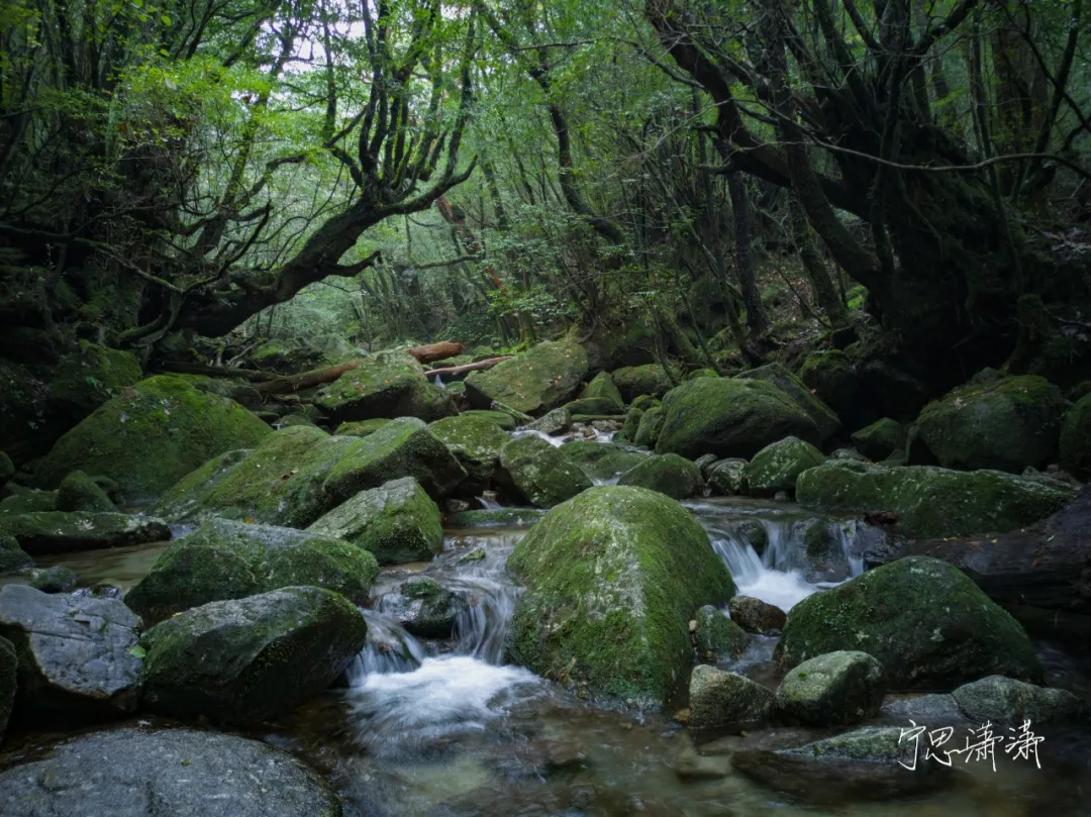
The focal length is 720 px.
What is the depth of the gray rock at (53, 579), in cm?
539.5
